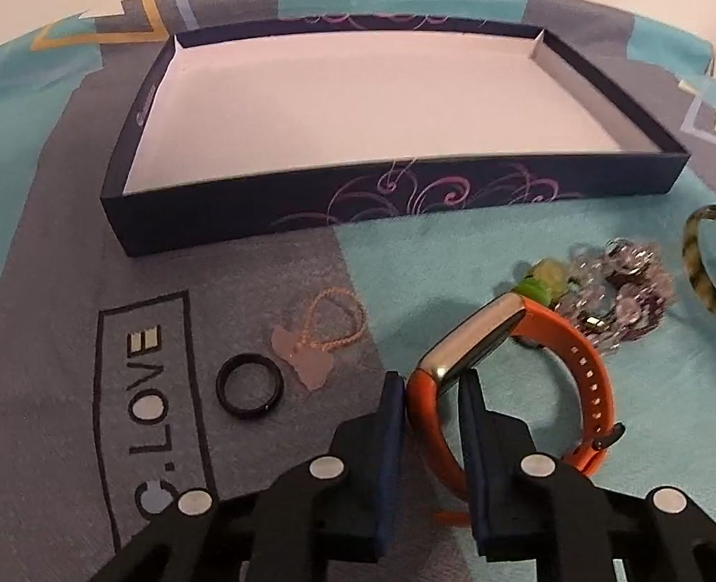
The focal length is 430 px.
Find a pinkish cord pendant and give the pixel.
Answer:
[312,346]

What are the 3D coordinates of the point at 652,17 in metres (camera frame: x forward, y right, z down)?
(0.387, 0.374, -0.366)

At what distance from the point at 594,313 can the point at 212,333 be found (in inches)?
5.50

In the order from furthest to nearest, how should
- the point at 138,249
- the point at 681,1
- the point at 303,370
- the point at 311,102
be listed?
the point at 681,1 → the point at 311,102 → the point at 138,249 → the point at 303,370

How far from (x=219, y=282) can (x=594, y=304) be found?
0.470 feet

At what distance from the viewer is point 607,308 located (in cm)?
14.7

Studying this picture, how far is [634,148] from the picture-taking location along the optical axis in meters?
0.226

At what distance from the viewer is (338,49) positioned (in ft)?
0.907

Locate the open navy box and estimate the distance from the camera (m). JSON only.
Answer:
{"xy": [573, 187], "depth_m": 0.188}

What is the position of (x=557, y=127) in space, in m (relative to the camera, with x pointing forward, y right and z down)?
(0.240, 0.124, -0.104)

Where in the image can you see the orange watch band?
(580, 378)

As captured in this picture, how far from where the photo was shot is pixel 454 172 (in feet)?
0.546

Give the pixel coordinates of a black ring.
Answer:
(252, 386)

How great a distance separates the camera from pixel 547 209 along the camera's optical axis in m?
0.192

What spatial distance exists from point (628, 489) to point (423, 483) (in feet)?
0.228

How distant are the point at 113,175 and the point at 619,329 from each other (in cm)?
20.6

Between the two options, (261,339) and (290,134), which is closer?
(261,339)

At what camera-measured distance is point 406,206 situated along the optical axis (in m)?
0.179

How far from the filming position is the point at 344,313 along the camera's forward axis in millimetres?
154

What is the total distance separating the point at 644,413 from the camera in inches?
5.07

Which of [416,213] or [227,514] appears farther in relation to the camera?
[416,213]
